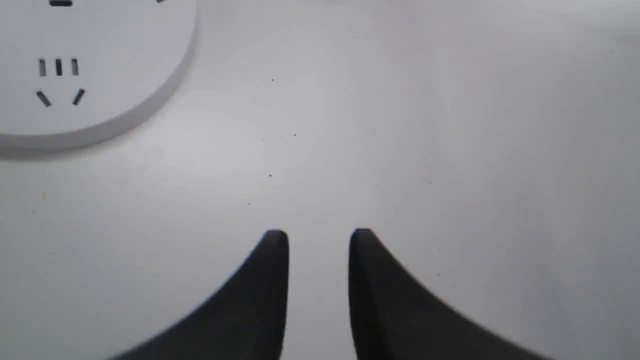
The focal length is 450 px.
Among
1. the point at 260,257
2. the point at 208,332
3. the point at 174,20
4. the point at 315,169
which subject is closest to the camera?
the point at 208,332

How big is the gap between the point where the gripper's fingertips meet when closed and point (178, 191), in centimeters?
14.0

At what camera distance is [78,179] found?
22.5cm

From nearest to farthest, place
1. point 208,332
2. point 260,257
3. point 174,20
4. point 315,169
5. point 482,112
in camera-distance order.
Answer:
1. point 208,332
2. point 260,257
3. point 174,20
4. point 315,169
5. point 482,112

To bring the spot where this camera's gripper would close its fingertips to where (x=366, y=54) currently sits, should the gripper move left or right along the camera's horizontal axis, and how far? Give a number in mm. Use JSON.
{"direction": "right", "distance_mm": 32}

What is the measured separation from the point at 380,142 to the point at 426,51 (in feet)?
0.253

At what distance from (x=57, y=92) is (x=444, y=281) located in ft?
0.778

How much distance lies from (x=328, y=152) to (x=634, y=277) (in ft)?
0.840

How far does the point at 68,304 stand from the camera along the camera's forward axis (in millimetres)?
213

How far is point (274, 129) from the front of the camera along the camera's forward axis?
0.265m

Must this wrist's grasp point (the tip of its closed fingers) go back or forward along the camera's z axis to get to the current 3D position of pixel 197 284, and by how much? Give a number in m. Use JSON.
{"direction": "forward", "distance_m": 0.113}

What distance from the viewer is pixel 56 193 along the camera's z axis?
0.724 ft

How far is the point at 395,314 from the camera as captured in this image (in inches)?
3.00

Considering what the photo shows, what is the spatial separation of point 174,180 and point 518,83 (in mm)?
253

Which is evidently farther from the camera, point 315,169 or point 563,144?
point 563,144

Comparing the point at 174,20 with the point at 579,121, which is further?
the point at 579,121

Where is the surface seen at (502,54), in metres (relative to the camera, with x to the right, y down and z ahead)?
(0.139, -0.073, 0.335)

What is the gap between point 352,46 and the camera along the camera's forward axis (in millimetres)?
293

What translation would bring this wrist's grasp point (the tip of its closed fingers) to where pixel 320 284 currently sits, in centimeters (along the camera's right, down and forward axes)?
(0.2, 4.5, 13.5)

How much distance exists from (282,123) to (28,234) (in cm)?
13.9

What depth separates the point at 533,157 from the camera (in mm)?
326

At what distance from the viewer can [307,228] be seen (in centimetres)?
26.0

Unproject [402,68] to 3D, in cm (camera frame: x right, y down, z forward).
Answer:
(5.9, -5.7, 30.3)

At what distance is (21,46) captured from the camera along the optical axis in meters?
0.198

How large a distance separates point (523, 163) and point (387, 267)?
0.867ft

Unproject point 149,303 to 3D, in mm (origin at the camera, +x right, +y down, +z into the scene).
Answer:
(-82, 74, 225)
